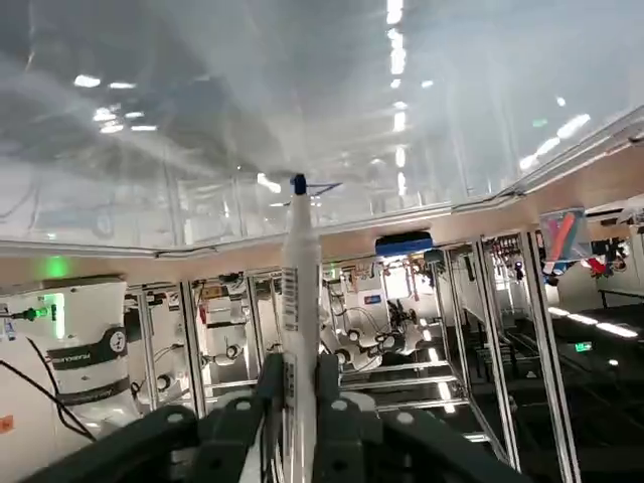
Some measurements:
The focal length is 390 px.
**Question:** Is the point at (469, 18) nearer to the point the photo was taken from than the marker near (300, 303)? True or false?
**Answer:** True.

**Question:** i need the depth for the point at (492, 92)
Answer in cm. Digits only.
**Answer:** 11.3

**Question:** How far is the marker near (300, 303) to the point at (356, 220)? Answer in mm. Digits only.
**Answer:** 191

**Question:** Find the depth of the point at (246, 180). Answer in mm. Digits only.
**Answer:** 170

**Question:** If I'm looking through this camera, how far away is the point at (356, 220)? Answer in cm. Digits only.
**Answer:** 32.1

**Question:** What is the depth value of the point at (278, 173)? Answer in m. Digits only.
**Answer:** 0.166

